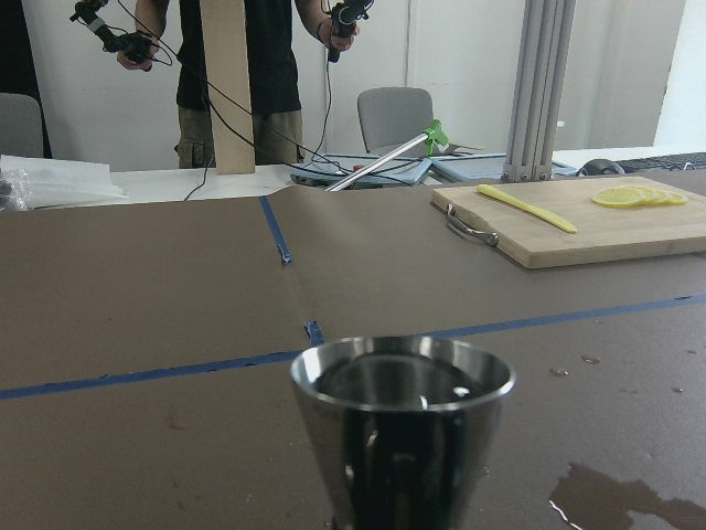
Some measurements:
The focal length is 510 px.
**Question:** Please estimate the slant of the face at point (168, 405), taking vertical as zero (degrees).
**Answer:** 90 deg

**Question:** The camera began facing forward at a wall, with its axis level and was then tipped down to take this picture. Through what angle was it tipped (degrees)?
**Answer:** 24 deg

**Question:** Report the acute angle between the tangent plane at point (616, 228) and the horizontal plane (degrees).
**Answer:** 1 deg

